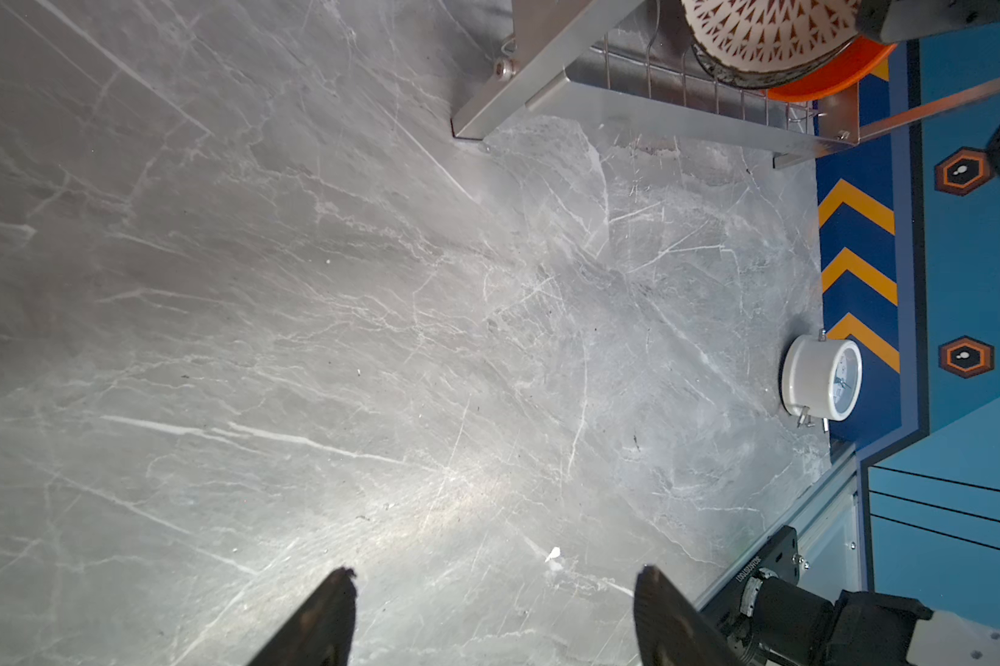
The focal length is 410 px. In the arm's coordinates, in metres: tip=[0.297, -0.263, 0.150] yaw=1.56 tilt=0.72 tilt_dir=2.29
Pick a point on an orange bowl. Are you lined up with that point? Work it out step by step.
Orange bowl: pixel (858, 59)
Where the gripper would land if lowered straight down: (351, 462)
Error right in the picture ≈ 0.328 m
Error up in the picture ≈ 0.249 m
Picture right, in the arm's axes = (cos(yaw), sin(yaw)) = (cos(1.56), sin(1.56)) = (0.011, 1.000)
Picture up, in the arm's axes = (-sin(yaw), cos(yaw)) = (-1.000, 0.011)
Move = error right * picture right + error up * picture up = 0.328 * (0.011, 1.000) + 0.249 * (-1.000, 0.011) = (-0.245, 0.331) m
Goal = tip + move = (0.297, -0.263) + (-0.245, 0.331) = (0.052, 0.068) m
Length of the move = sqrt((-0.245)^2 + 0.331^2) = 0.412 m
Lined up (within 0.02 m)? 0.412 >= 0.02, so no
